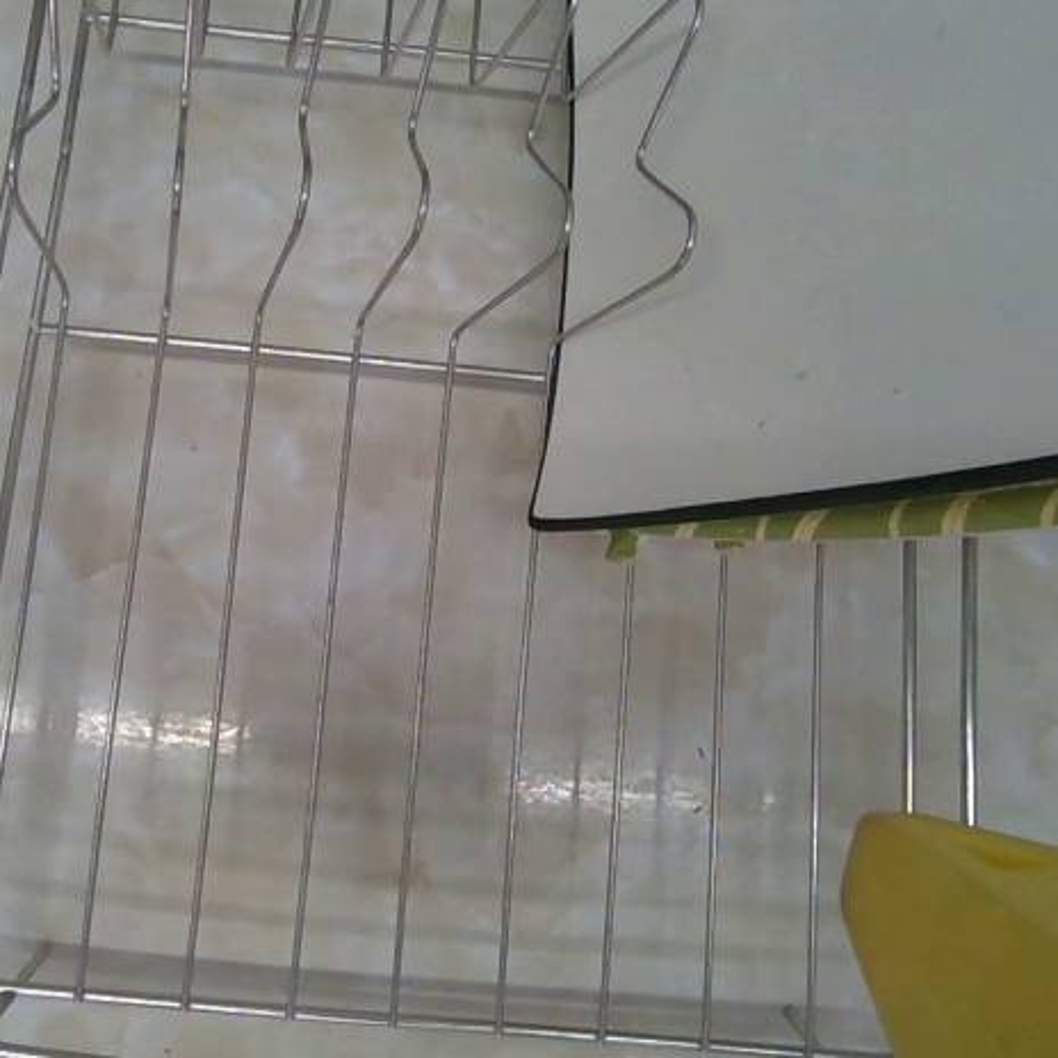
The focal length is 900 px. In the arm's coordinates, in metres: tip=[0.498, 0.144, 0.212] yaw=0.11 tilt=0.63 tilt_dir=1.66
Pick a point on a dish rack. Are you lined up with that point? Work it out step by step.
Dish rack: pixel (575, 881)
Spot straight below the gripper: (395, 740)
Offset right in the picture ≈ 0.056 m
Offset up in the picture ≈ -0.044 m
Picture right, in the arm's axes = (cos(yaw), sin(yaw)) = (cos(0.11), sin(0.11)) = (0.994, 0.110)
Picture up, in the arm's axes = (-sin(yaw), cos(yaw)) = (-0.110, 0.994)
Move = offset right × picture right + offset up × picture up = 0.056 × (0.994, 0.110) + (-0.044) × (-0.110, 0.994) = (0.061, -0.038) m
Target = tip + move = (0.498, 0.144) + (0.061, -0.038) = (0.559, 0.106) m
Distance to move = √(0.061² + (-0.038)²) = 0.072 m
Lined up (within 0.02 m)? 0.072 ≥ 0.02, so no
